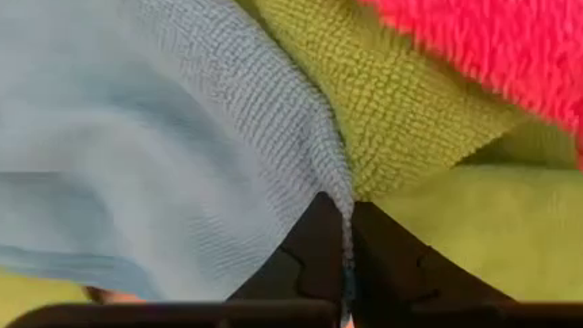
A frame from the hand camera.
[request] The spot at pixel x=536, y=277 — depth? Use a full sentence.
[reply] The z-distance from the camera to the spot at pixel x=536, y=277 is 5.6 inches.
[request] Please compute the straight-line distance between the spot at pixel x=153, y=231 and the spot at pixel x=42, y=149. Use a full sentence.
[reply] The actual distance between the spot at pixel x=153, y=231 and the spot at pixel x=42, y=149 is close to 2.0 inches.
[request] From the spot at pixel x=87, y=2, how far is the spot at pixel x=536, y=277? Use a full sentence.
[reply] The distance separating the spot at pixel x=87, y=2 and the spot at pixel x=536, y=277 is roughly 6.6 inches.
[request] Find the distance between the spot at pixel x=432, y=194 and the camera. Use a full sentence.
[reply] From the viewpoint of this photo, the spot at pixel x=432, y=194 is 5.7 inches away.
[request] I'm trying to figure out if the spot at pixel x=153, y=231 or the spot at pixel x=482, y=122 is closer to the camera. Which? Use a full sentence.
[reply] Of the spot at pixel x=153, y=231 and the spot at pixel x=482, y=122, nearest the camera position is the spot at pixel x=482, y=122.
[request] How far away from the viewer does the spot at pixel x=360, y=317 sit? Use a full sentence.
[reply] The spot at pixel x=360, y=317 lies at roughly 3.5 inches from the camera.
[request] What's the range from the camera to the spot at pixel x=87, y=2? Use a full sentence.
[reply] The distance between the lens and the spot at pixel x=87, y=2 is 5.3 inches.
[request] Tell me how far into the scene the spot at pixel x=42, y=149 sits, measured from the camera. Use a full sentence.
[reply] The z-distance from the camera to the spot at pixel x=42, y=149 is 6.3 inches.
